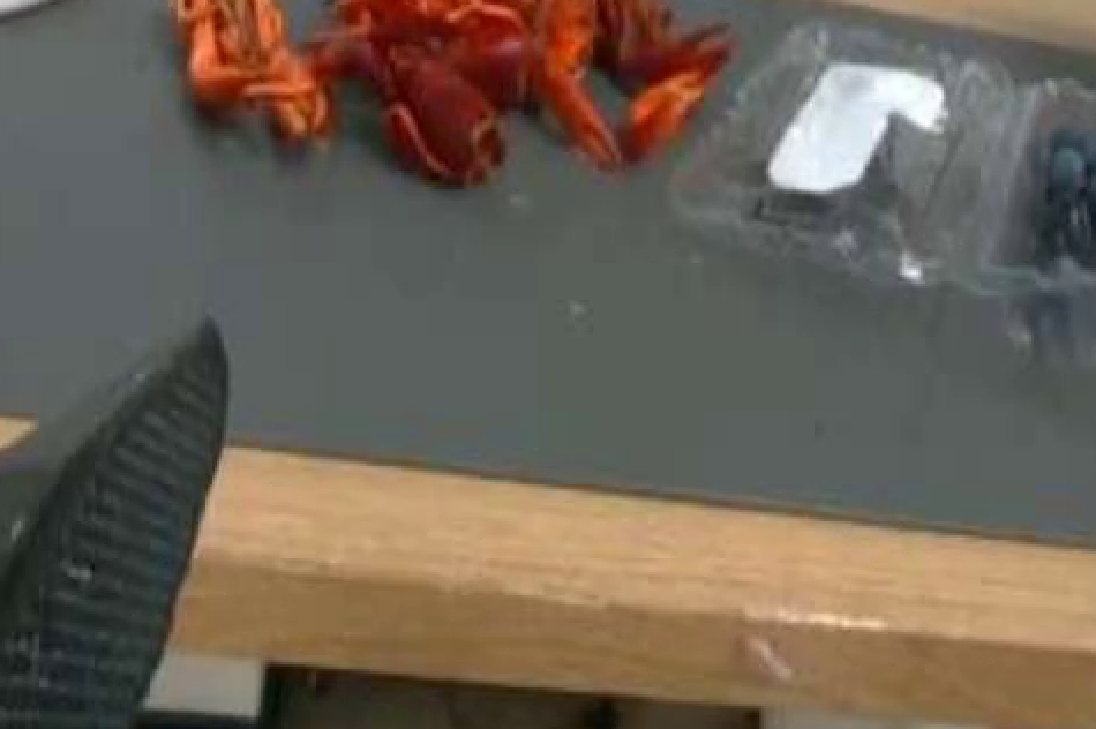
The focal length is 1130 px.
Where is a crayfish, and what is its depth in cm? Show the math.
Location: (481, 38)
Edges: (185, 41), (730, 41)
Apparent size = 730 - 185 = 545 px
True size ≈ 21.9 cm
Depth = focal length × true size / apparent size = 1130 × 21.9 / 545 = 45.4 cm
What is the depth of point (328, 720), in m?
1.218
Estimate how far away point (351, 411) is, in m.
0.282
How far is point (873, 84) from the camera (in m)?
0.469
